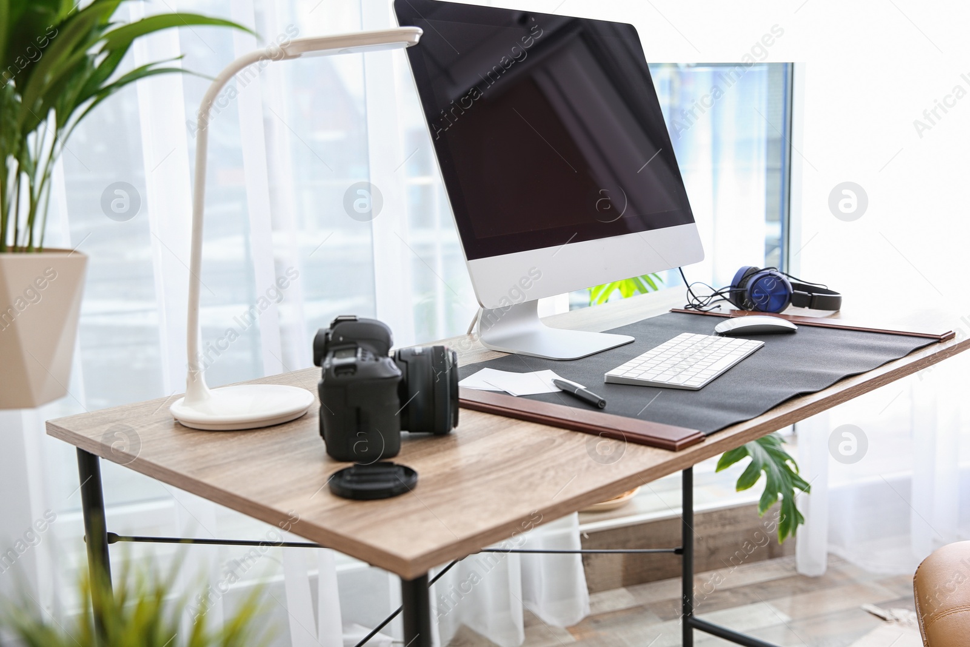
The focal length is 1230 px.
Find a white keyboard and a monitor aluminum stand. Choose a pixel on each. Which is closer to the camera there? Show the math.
White keyboard: at (683, 362), depth ≈ 145.7 cm
Monitor aluminum stand: at (538, 336), depth ≈ 163.6 cm
Depths: 145.7 < 163.6
Closer to the camera: white keyboard
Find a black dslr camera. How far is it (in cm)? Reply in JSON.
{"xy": [379, 389], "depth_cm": 116.1}
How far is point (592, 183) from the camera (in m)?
1.632
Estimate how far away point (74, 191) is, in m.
1.922
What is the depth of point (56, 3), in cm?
110.2
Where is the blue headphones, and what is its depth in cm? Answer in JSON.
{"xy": [778, 291], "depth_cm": 178.4}
